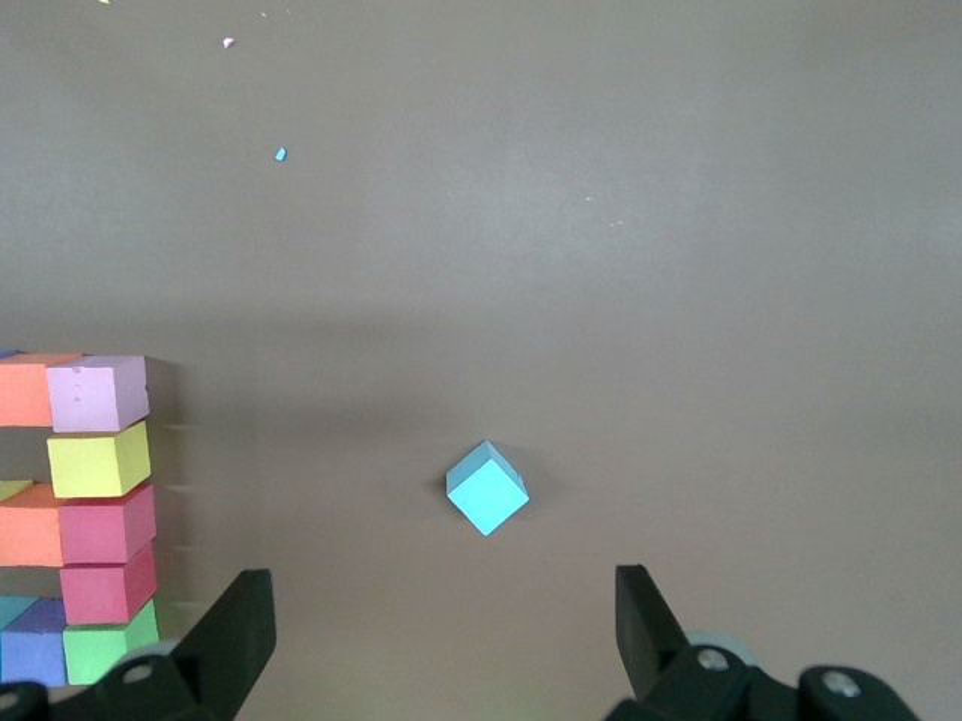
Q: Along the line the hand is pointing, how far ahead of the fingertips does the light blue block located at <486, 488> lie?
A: Approximately 15.7 in.
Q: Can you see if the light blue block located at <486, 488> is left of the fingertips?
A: No.
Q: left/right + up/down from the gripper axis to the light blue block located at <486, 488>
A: Right 0.6 in and down 4.4 in.
